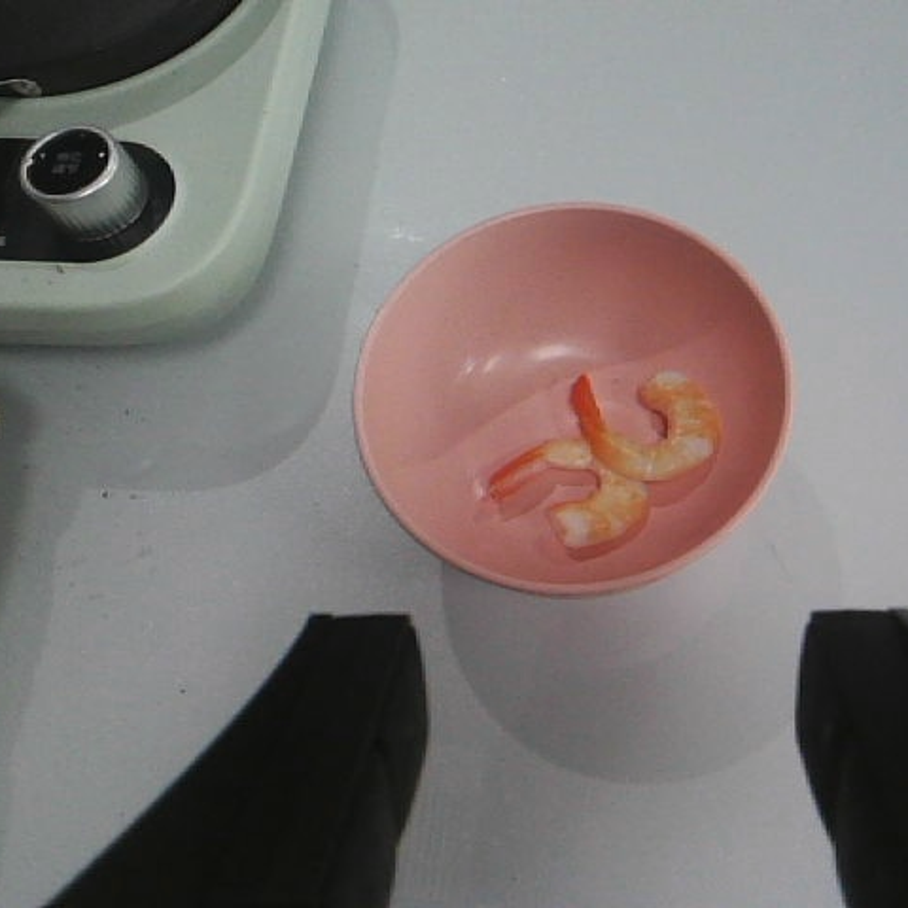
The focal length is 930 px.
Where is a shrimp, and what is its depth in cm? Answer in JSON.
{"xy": [674, 396], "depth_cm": 32.7}
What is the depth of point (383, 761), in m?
0.097
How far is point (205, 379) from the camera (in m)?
0.358
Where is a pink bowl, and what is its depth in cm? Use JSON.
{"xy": [547, 294], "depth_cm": 33.1}
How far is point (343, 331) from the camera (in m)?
0.366
